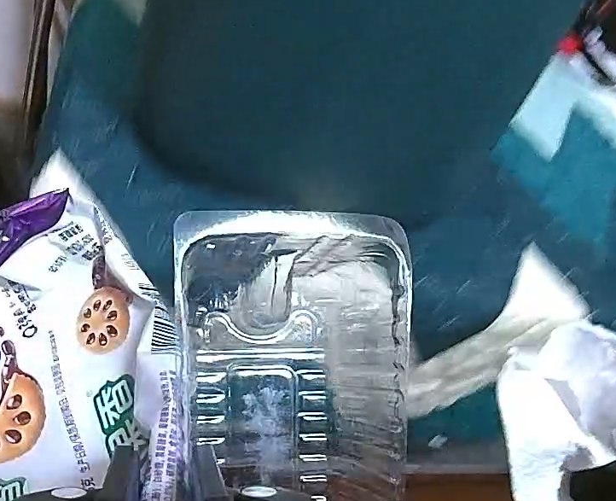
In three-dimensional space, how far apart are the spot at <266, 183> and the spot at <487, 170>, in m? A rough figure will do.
approximately 0.19 m
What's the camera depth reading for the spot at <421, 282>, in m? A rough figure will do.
approximately 0.35 m
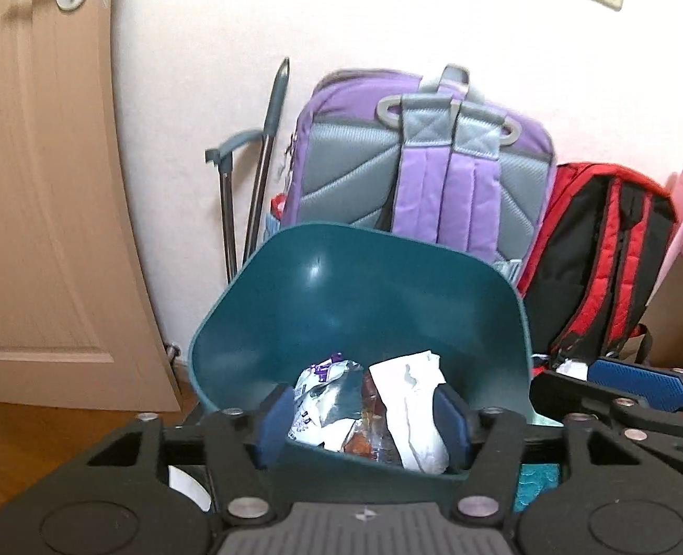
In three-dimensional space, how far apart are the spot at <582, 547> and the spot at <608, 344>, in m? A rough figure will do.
approximately 0.68 m
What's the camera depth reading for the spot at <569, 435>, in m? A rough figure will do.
approximately 0.07 m
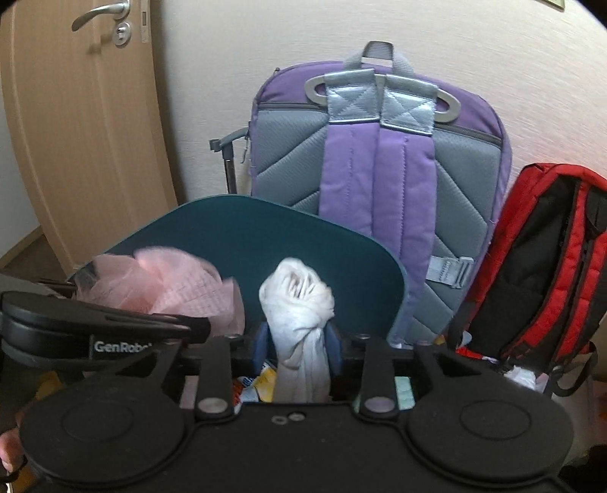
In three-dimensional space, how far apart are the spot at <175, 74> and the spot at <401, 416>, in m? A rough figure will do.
approximately 0.68 m
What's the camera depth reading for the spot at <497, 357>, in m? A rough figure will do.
approximately 0.36 m
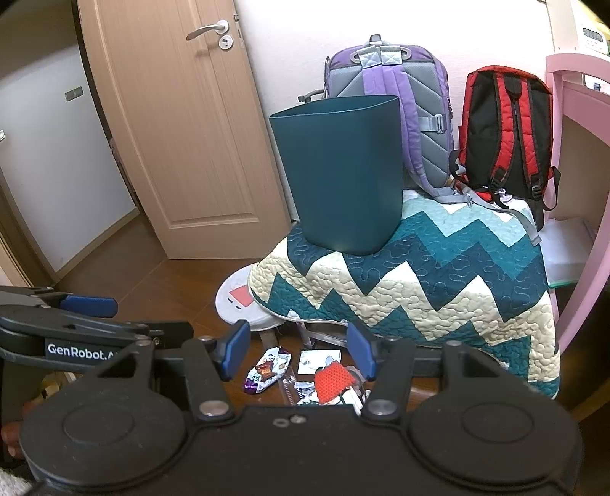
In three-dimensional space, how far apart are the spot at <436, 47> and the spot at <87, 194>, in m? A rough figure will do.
approximately 2.46 m
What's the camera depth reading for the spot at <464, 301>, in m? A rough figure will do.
approximately 0.44 m
